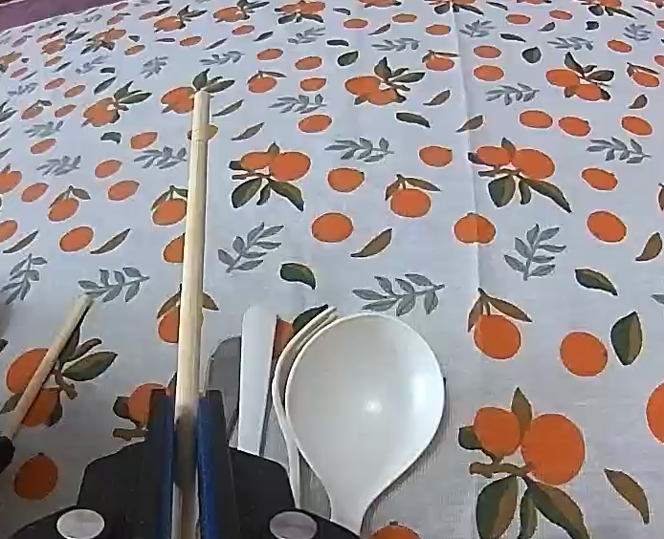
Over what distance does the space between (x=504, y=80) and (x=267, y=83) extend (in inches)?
6.63

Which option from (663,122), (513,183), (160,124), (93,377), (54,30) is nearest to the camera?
(93,377)

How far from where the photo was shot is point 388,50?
423 millimetres

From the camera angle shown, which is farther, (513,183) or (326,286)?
(513,183)

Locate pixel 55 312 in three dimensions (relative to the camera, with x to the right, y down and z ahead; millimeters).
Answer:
(-138, 22, 272)

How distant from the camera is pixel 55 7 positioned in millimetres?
1075

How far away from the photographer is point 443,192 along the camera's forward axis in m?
0.301

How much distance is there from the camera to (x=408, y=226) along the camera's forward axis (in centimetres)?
28.6

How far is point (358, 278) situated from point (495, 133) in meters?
0.136

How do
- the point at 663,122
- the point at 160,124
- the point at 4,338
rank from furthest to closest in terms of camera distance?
the point at 160,124 → the point at 663,122 → the point at 4,338

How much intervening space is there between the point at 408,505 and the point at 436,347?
0.067 m

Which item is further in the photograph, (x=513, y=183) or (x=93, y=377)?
(x=513, y=183)

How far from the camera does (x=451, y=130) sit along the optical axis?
1.113 ft

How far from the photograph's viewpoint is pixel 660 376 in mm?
210

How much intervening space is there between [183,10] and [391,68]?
280mm

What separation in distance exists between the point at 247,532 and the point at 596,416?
0.168 metres

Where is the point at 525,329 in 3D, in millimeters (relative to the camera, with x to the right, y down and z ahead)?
(81, 24, 235)

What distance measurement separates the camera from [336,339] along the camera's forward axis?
0.211m

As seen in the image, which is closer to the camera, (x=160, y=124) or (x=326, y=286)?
(x=326, y=286)

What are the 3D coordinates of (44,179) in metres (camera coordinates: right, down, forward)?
(-0.194, -0.063, 0.364)

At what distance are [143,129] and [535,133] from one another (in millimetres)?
260

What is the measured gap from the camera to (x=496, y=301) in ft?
0.810

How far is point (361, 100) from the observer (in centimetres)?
37.4
